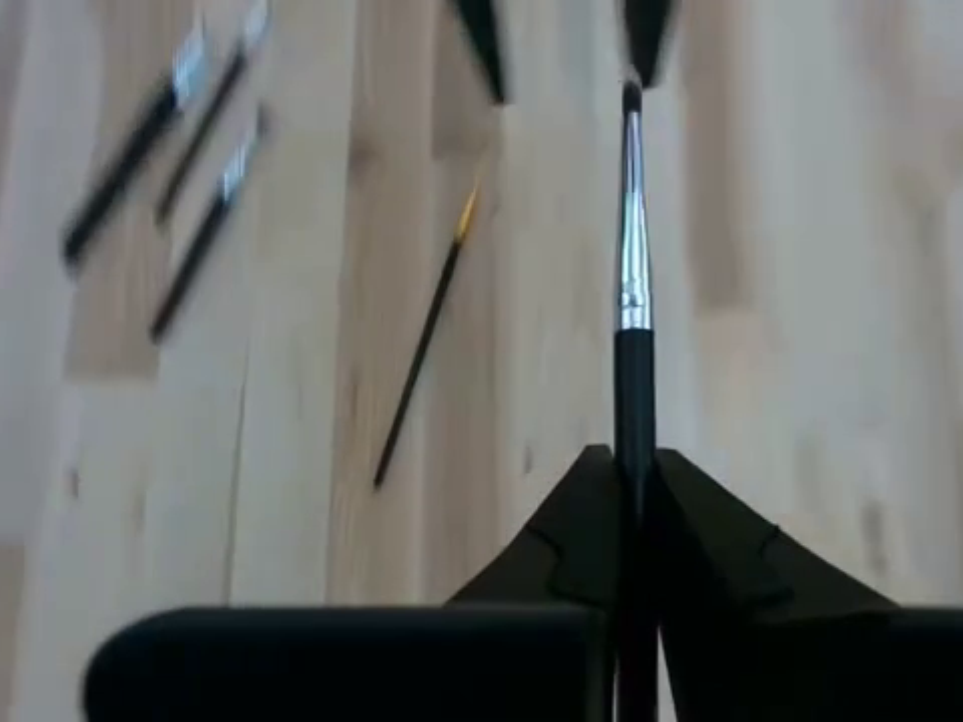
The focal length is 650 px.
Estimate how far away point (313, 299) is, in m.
0.325
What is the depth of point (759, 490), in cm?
30.9
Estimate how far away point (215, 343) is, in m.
0.320
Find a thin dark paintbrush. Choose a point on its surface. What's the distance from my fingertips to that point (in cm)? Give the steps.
Where the fingertips would meet: at (633, 474), depth ≈ 10.9 cm
Thin dark paintbrush: at (179, 87), depth ≈ 34.5 cm
Ahead = object depth - fingertip depth = 34.5 - 10.9 = 23.6 cm
Right of the fingertips ≈ -21.9 cm
Down from the fingertips ≈ -16.6 cm
Total distance = √(ahead² + right² + down²) = √(23.6² + (-21.9)² + (-16.6)²) = 36.2 cm
